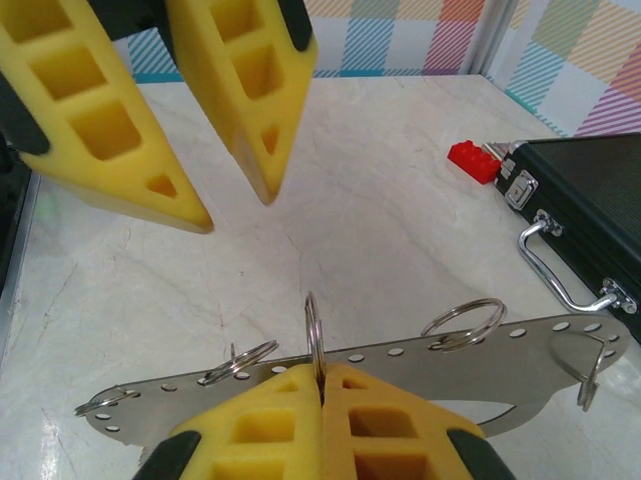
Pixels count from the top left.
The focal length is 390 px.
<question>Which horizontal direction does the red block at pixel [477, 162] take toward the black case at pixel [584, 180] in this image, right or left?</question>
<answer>right</answer>
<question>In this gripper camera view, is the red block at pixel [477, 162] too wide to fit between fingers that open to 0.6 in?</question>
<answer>yes</answer>
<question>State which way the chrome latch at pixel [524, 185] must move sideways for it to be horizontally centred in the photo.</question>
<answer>left</answer>
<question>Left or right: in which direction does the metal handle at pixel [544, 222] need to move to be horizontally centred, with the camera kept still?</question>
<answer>left</answer>
